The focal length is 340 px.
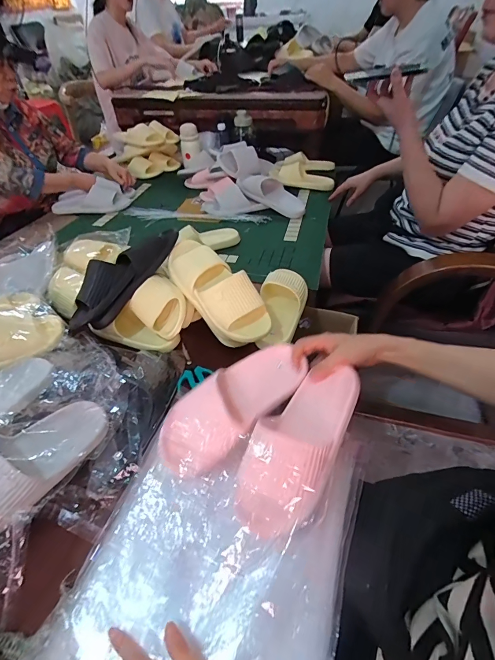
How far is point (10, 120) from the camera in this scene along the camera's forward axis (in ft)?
4.552

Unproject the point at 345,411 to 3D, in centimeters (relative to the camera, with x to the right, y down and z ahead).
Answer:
(13.4, 11.2, 46.6)

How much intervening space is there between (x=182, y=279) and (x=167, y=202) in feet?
2.862

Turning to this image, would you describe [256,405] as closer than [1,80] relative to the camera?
Yes

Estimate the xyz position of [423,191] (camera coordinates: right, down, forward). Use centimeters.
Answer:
(46.4, -36.4, 89.6)

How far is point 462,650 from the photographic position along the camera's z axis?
269 millimetres

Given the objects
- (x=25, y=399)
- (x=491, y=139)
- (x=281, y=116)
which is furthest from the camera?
(x=281, y=116)

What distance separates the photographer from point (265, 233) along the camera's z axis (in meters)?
1.111

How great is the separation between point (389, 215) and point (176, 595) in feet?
3.486

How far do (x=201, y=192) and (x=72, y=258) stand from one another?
0.640 meters

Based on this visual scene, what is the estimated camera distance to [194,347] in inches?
38.81

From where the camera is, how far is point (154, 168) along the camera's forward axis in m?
1.649

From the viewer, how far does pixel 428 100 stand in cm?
152.4

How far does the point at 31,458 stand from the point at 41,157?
1.420m

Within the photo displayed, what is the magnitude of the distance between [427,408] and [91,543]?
1.116m

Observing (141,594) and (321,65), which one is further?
(321,65)

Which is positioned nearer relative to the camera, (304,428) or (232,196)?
(304,428)

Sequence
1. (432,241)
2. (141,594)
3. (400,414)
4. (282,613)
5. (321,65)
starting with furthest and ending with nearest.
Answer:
(321,65), (400,414), (432,241), (141,594), (282,613)

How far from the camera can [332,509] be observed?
42.5 cm

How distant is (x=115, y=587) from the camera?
1.416 ft

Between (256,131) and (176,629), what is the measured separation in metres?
1.702

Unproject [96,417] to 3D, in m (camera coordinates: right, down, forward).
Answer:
(-0.246, 0.142, 0.554)

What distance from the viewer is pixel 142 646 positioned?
39.2 cm
